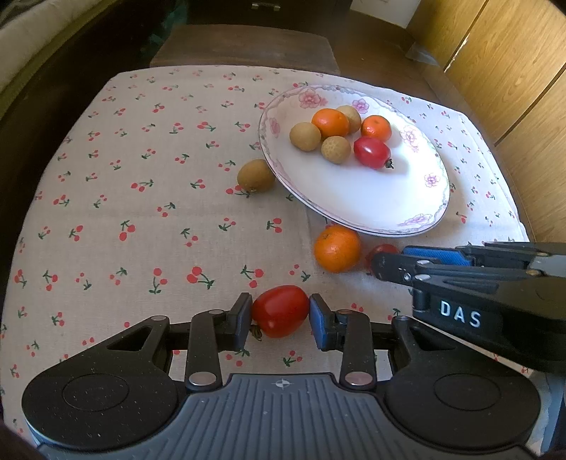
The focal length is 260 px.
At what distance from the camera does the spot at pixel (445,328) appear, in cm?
9.0 centimetres or so.
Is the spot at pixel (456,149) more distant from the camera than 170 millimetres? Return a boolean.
true
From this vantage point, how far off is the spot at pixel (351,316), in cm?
I'd estimate 10.0 centimetres.
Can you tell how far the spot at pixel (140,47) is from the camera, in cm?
It's 40.8 centimetres away.
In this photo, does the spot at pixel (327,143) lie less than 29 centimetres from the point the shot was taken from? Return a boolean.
true
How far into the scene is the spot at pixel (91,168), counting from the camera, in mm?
189 millimetres from the camera.
